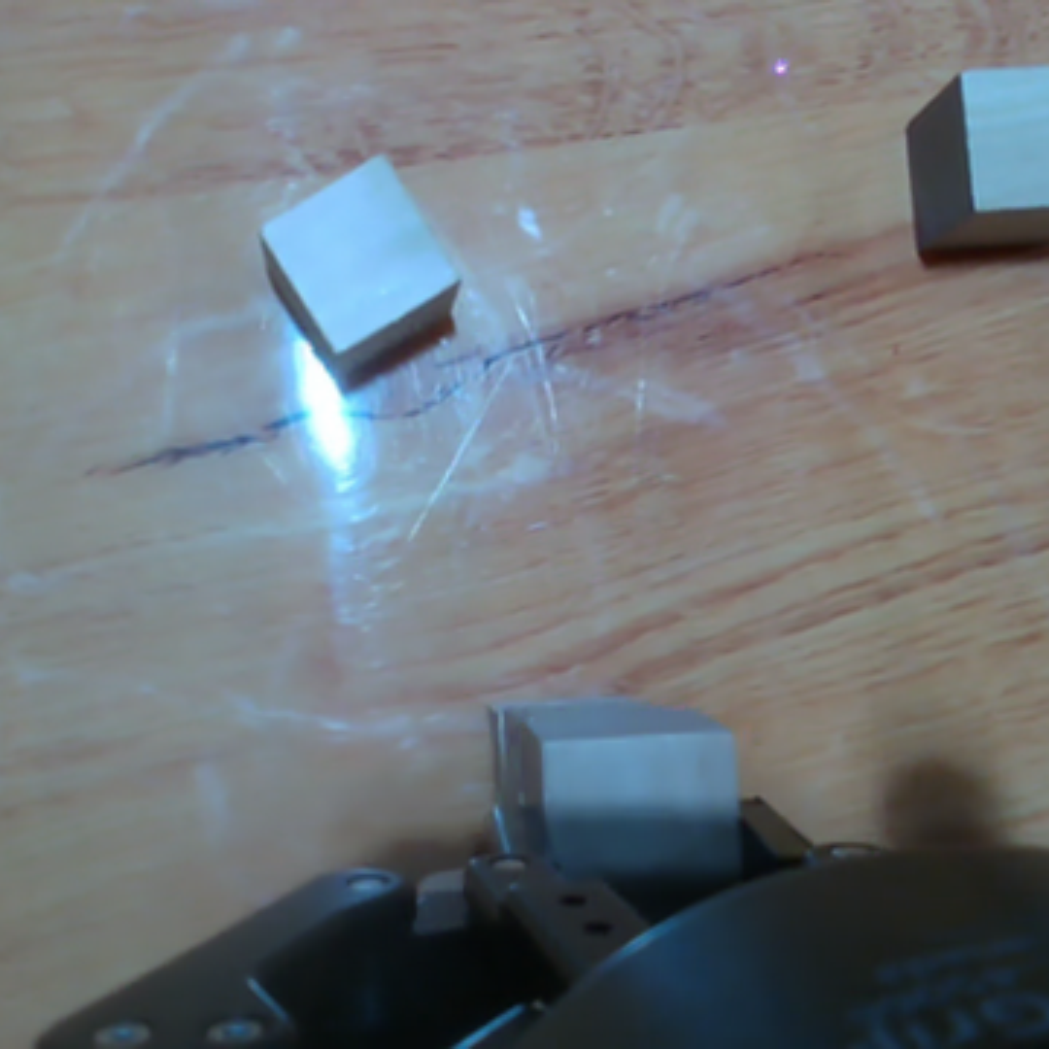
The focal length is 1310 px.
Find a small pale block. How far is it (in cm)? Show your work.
Pixel: (1012, 141)
Edges: (1006, 68), (1019, 242)
Size in pixels = √((1019 - 1006)² + (242 - 68)²) = 174 px
Real size ≈ 3.7 cm
Distance from the camera = focal length · real size / size in pixels = 1310 · 3.7 / 174 = 27.9 cm
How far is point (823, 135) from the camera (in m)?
0.29
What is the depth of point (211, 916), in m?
0.28
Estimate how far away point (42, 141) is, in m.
0.29
